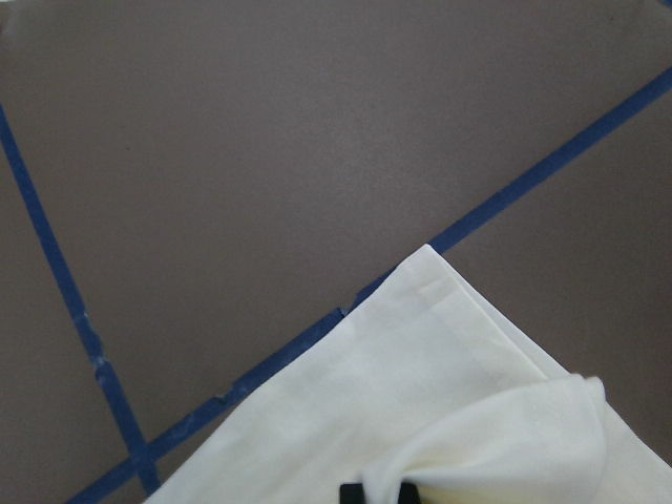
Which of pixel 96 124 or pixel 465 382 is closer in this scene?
pixel 465 382

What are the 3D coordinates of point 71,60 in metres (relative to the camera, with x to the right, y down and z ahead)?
(-0.209, -0.150, 0.382)

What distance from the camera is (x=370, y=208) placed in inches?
10.88

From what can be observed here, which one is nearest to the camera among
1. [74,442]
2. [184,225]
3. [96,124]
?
[74,442]

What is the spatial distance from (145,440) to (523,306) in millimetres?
202

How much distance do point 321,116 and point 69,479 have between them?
24.8 cm

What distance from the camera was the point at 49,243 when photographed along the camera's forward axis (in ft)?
1.028

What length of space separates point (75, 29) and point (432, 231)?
343 millimetres

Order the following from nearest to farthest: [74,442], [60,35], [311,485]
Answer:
[311,485] < [74,442] < [60,35]

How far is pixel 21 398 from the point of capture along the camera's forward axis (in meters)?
0.272

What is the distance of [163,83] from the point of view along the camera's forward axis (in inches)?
13.81

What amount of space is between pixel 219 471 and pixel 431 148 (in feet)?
0.676

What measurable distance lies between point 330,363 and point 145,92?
0.798 feet

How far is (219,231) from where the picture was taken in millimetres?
291

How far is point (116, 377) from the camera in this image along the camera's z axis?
0.266 m

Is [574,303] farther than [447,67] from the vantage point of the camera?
No

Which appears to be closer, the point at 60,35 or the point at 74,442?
the point at 74,442

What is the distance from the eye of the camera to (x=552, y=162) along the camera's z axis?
265 mm

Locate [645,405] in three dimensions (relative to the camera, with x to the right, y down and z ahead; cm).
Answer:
(13.4, 6.8, 21.1)

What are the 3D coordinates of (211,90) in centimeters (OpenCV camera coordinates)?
(-8.8, -11.1, 33.8)

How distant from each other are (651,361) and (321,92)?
0.237 metres

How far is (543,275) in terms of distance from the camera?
24.2 centimetres

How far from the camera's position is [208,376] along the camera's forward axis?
25.5 centimetres
